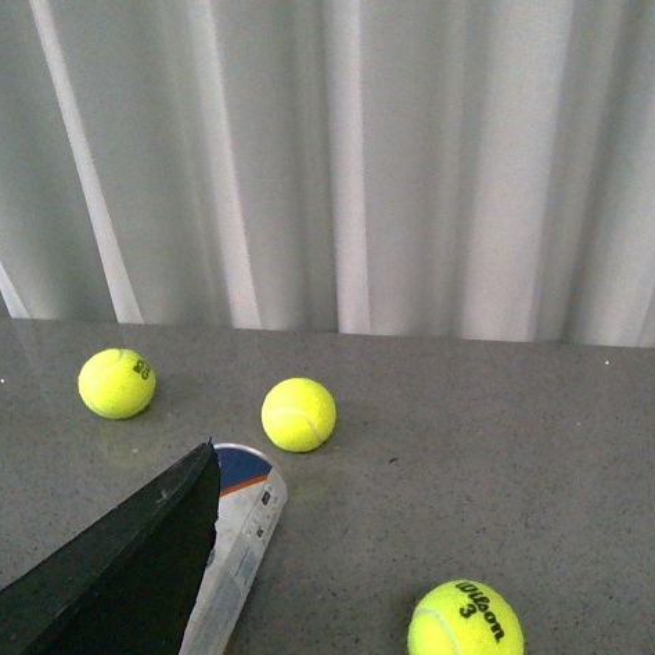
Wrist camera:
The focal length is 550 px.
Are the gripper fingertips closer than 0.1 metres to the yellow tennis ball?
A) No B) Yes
A) No
